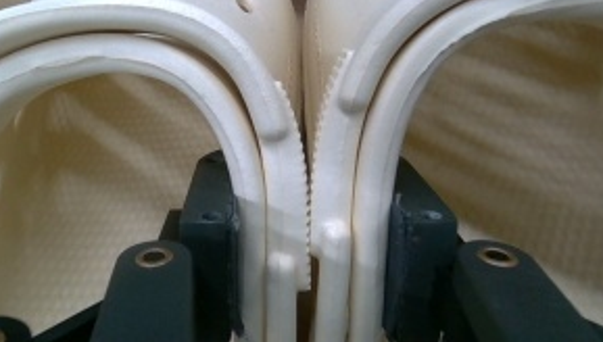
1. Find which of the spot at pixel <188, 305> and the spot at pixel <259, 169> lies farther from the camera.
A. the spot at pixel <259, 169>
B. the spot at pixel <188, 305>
A
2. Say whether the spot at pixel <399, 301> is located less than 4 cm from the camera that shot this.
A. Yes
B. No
B
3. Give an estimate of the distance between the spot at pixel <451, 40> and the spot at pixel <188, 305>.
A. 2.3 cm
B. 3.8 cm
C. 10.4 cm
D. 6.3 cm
D
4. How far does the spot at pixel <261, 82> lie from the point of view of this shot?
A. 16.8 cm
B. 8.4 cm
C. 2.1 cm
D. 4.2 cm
B
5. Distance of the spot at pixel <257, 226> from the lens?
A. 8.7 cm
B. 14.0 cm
A
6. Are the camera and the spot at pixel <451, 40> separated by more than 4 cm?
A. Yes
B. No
A
